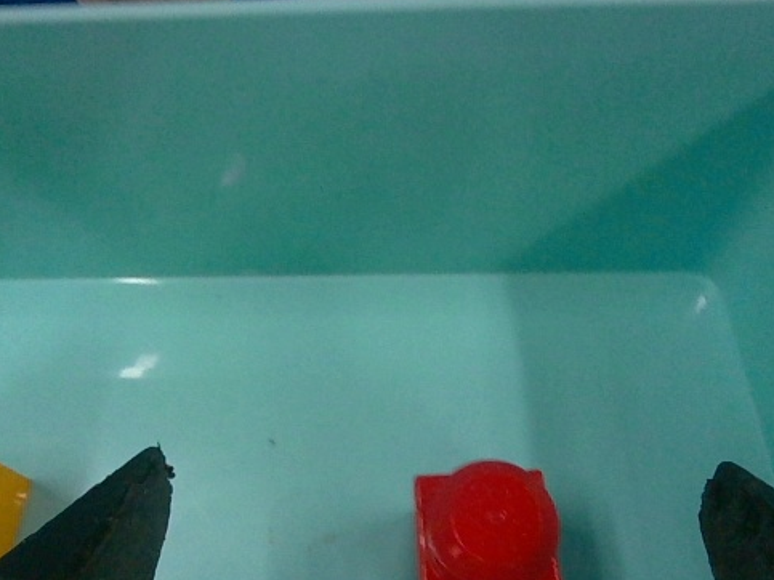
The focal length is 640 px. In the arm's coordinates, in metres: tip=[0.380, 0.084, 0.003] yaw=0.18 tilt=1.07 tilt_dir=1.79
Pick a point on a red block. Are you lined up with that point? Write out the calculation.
Red block: at (489, 542)
Spot straight below the gripper: (435, 523)
Gap right in the image ≈ 0.009 m
Gap up in the image ≈ -0.004 m
Image right, in the arm's axes = (cos(yaw), sin(yaw)) = (cos(0.18), sin(0.18)) = (0.984, 0.179)
Image up, in the arm's axes = (-sin(yaw), cos(yaw)) = (-0.179, 0.984)
Move = gap right * image right + gap up * image up = 0.009 * (0.984, 0.179) + (-0.004) * (-0.179, 0.984) = (0.010, -0.002) m
Target = tip + move = (0.380, 0.084) + (0.010, -0.002) = (0.390, 0.082) m
Distance to move = sqrt(0.010^2 + (-0.002)^2) = 0.010 m
Lined up (within 0.02 m)? 0.010 < 0.02, so yes
